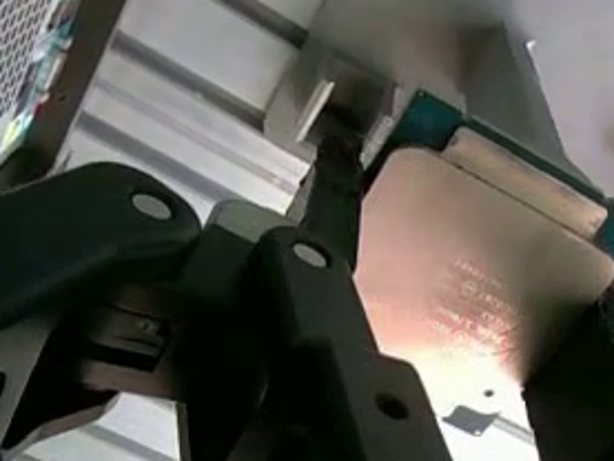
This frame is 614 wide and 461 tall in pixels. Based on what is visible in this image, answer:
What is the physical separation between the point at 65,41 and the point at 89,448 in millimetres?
232

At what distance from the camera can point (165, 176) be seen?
0.402m

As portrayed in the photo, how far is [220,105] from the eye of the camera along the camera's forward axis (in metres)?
0.384

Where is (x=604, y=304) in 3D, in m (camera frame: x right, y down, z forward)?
(0.049, 0.012, 0.141)

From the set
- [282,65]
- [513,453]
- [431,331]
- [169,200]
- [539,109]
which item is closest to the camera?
[169,200]

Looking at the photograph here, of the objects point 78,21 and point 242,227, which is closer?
point 242,227

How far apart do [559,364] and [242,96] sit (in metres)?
0.258

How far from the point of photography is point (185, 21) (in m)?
0.370

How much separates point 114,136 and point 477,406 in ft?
0.908

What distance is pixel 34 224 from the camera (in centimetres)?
9.6

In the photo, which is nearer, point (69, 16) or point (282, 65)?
point (69, 16)

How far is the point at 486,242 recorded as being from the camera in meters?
0.138

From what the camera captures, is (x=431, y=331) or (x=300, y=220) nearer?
(x=300, y=220)

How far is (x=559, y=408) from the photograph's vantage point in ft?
0.459

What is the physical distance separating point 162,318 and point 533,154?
6.5cm

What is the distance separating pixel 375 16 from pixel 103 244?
0.902 feet

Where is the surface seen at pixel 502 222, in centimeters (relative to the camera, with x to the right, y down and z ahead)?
(3.0, -0.1, 13.6)

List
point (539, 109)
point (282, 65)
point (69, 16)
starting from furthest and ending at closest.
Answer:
point (282, 65) > point (69, 16) > point (539, 109)

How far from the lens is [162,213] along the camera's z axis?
0.108 m

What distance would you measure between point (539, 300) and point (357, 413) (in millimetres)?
70

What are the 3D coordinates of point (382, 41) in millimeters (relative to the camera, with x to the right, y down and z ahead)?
(31, -75, 358)

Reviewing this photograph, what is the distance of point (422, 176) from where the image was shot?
0.134 meters

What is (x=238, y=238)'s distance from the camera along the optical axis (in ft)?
0.387
